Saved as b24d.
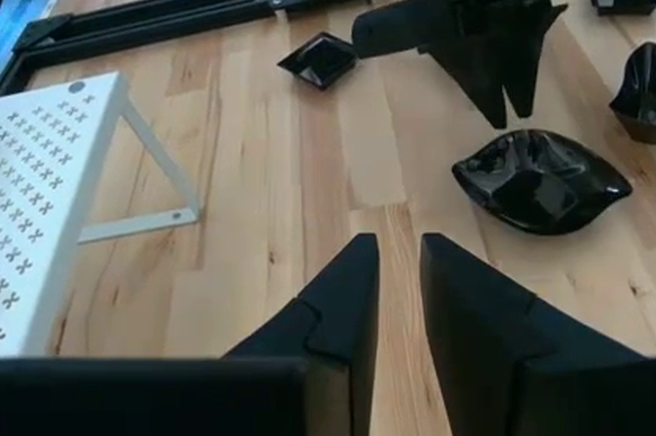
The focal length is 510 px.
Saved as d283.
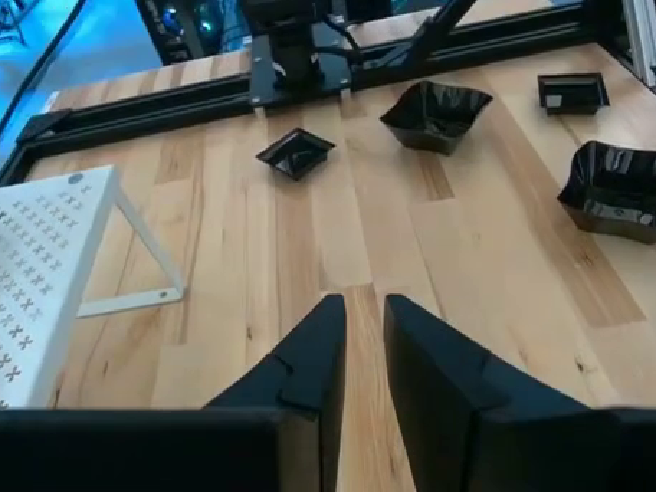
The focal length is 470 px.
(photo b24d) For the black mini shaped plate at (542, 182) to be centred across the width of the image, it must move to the left.
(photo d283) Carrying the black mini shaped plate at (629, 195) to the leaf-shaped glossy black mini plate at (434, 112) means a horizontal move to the left in the frame.
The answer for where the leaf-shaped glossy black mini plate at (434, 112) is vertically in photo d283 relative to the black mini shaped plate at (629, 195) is up.
